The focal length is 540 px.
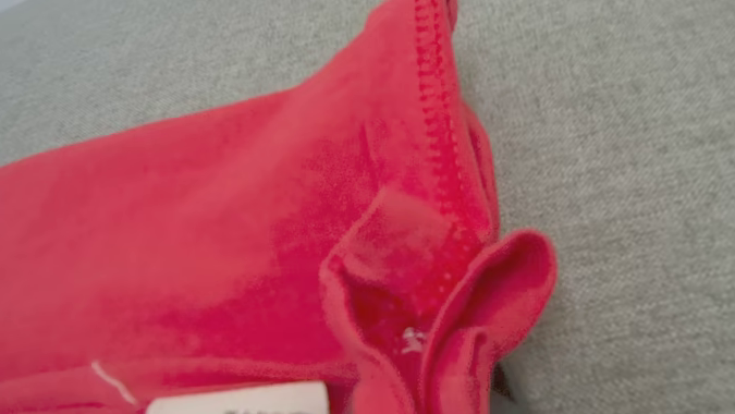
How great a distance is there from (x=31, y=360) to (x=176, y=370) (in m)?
0.041

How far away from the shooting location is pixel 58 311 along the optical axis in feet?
0.432

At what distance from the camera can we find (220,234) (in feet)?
0.411

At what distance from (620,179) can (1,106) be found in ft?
0.781

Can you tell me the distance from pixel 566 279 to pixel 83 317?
10.5cm

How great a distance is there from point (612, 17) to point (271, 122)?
88 mm

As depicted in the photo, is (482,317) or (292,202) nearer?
(482,317)

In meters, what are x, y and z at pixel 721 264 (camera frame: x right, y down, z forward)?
(0.062, 0.009, 0.085)

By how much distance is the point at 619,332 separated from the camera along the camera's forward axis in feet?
0.279

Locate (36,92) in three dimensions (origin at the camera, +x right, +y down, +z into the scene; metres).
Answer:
(-0.125, -0.042, 0.236)

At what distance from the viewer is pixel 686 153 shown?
10.1cm

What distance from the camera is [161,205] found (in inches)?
5.67

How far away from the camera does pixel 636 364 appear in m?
0.081

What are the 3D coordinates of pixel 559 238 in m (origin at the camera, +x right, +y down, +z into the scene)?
(0.037, 0.005, 0.101)

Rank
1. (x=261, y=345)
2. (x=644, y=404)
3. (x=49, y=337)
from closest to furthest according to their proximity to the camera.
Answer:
(x=644, y=404), (x=261, y=345), (x=49, y=337)

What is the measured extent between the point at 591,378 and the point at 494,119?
0.216 feet

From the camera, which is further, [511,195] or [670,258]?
[511,195]

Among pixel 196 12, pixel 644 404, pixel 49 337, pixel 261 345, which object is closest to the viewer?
pixel 644 404

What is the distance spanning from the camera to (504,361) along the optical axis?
90 mm

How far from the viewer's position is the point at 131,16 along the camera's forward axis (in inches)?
9.92

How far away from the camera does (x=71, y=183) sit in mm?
164

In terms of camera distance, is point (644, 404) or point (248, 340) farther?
point (248, 340)
